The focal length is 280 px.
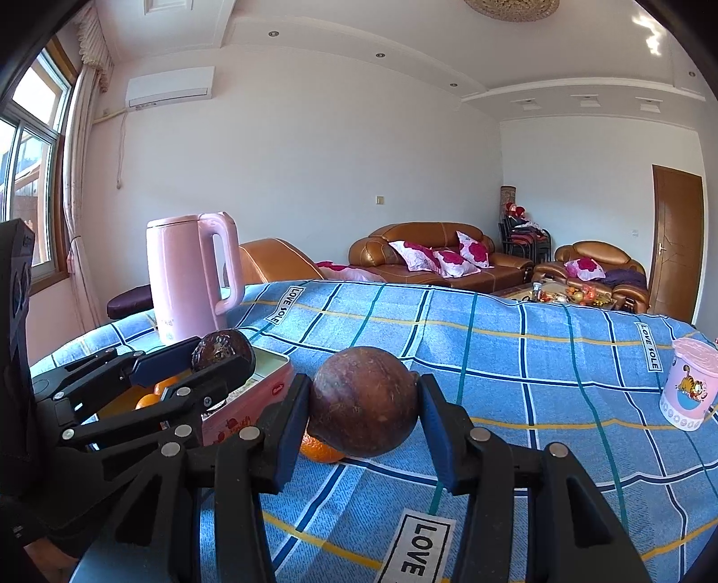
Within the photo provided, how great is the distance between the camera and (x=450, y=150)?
10.106 ft

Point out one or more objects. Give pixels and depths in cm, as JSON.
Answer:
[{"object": "loose orange", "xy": [320, 451], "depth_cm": 18.4}, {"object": "tin box", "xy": [269, 385], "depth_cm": 23.7}]

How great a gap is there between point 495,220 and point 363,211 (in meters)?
2.406

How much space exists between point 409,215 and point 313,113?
5.070ft

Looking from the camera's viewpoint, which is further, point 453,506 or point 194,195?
point 194,195

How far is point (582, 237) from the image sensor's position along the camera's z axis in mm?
2892

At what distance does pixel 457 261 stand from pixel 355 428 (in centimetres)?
265.2

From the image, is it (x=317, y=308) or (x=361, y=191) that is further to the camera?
(x=361, y=191)

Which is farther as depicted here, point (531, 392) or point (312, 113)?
point (312, 113)

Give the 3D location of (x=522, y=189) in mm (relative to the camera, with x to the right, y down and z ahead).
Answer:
(2537, -1888, 3555)

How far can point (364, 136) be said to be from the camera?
2.457 metres

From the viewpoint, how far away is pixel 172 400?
0.092m

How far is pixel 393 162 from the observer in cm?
271.5

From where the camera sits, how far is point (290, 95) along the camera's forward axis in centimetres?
195.1

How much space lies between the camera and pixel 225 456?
6.2 centimetres

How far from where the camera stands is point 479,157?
3396 millimetres

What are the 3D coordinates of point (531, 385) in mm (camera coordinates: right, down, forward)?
(194, 89, 265)

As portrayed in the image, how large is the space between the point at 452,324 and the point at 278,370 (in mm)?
243
